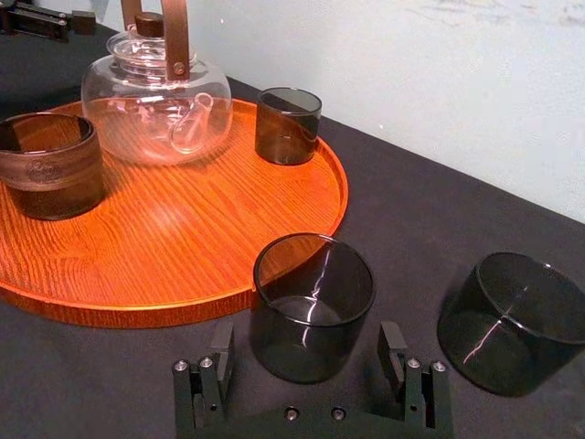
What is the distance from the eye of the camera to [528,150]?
0.380 metres

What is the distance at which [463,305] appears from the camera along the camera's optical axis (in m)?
0.211

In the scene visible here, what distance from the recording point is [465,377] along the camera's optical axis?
0.713 feet

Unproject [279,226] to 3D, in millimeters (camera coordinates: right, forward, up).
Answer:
(-13, 299, -1)

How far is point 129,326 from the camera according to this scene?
21.3 cm

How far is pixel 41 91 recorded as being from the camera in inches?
17.92

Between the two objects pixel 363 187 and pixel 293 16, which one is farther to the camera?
pixel 293 16

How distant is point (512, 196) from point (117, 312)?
39.7 centimetres

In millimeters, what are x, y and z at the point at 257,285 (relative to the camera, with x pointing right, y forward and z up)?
(-19, 183, -31)

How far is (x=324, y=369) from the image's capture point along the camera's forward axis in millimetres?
195

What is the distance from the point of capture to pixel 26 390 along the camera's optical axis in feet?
0.598

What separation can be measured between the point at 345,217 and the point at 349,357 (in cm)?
14.2

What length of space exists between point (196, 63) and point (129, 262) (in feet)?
0.667

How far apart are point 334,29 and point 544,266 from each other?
368 mm

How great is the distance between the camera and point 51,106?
0.427 metres

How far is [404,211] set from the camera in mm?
344

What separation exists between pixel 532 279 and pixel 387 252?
0.103 meters

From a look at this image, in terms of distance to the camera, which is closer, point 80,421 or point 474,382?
point 80,421

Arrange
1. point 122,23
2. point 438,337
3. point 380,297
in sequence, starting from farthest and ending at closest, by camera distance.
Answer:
point 122,23
point 380,297
point 438,337

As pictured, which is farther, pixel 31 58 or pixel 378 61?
pixel 31 58

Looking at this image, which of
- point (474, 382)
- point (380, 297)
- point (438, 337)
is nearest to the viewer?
point (474, 382)

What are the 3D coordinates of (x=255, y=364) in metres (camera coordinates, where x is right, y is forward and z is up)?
(-0.023, 0.209, -0.081)

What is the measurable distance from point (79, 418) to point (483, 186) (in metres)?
0.413
